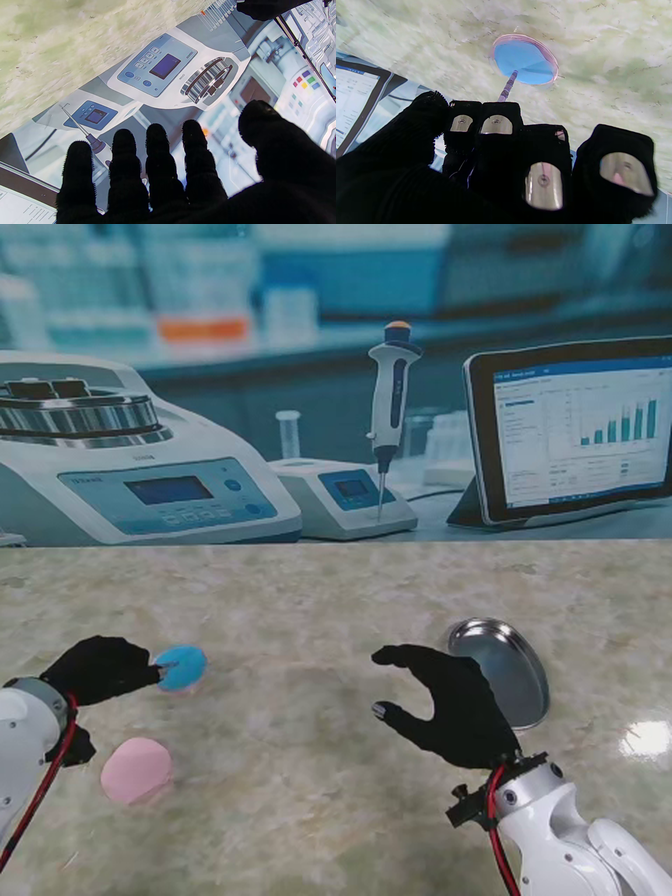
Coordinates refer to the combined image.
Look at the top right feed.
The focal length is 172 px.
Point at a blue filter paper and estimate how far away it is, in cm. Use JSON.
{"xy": [523, 64], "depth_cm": 21.8}
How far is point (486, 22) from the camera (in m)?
0.19
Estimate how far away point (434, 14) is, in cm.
21.5
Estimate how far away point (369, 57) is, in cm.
54.3
